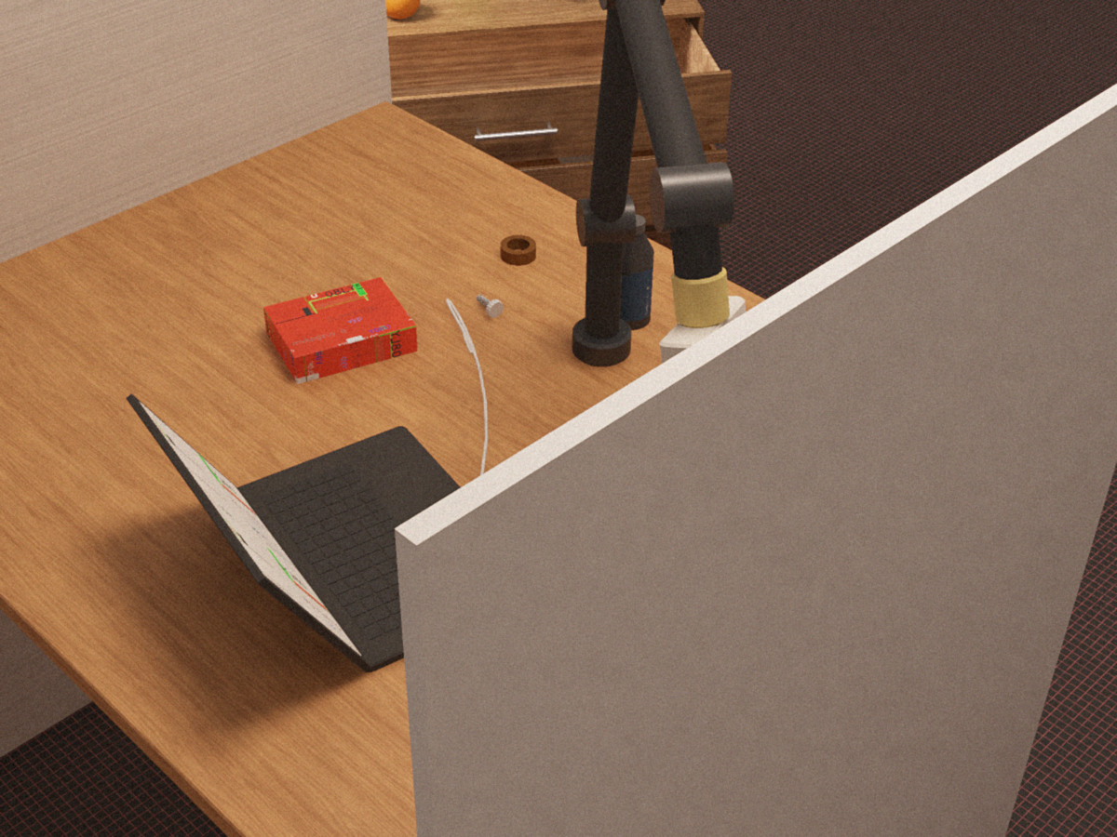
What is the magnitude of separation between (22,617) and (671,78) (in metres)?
0.872

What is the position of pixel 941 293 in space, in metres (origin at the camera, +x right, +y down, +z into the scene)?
(0.314, -0.102, 1.308)

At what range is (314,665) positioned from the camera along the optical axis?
163.0cm

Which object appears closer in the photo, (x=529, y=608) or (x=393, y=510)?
(x=529, y=608)

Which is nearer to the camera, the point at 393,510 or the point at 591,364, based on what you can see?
the point at 393,510

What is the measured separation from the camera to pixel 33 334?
2.077m

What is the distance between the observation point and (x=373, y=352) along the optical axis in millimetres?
2023

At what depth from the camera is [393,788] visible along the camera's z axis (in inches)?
59.44

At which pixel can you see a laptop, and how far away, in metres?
(323, 530), 1.771 metres

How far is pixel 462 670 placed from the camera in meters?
1.044

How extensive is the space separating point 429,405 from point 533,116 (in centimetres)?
106.5

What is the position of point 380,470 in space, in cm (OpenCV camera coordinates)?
(-20.7, 6.0, 185.3)

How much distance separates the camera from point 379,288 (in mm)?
2092

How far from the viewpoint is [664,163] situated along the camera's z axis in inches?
56.61

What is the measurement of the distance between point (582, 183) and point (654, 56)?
1449 mm

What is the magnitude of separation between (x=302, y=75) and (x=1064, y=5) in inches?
131.43

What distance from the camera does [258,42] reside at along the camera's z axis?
2.353 metres

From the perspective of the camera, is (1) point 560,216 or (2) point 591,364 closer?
(2) point 591,364
